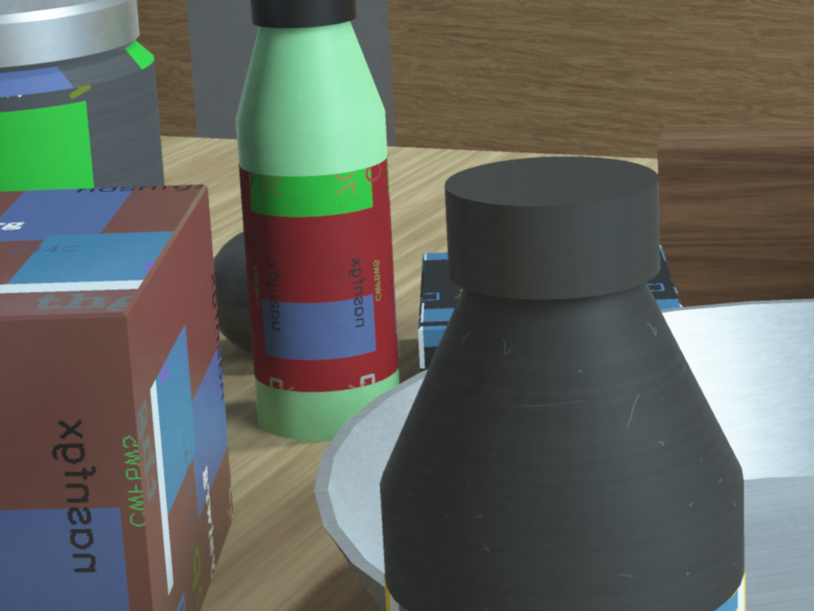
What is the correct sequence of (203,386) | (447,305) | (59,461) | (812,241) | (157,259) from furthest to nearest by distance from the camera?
(812,241)
(447,305)
(203,386)
(157,259)
(59,461)

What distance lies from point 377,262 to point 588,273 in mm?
334

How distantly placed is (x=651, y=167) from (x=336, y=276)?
13.97 inches

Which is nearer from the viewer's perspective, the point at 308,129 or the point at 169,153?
the point at 308,129

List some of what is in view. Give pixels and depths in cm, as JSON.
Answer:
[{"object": "bottle", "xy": [560, 414], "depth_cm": 29.2}]

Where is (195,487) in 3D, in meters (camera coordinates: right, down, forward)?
(-0.051, 0.044, 0.516)

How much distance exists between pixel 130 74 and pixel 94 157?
0.082 ft

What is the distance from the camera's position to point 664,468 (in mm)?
294

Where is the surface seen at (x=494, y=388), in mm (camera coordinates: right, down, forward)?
(12, 11, 295)

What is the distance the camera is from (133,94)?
22.58 inches

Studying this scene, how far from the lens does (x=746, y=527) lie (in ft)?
1.775

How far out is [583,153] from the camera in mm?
4418

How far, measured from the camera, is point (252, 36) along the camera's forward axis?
3.379 metres

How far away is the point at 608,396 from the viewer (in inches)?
11.53

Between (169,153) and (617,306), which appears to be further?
(169,153)

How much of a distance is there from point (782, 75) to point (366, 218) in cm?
356.8

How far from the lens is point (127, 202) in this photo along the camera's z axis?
0.532m

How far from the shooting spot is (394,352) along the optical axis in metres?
0.638
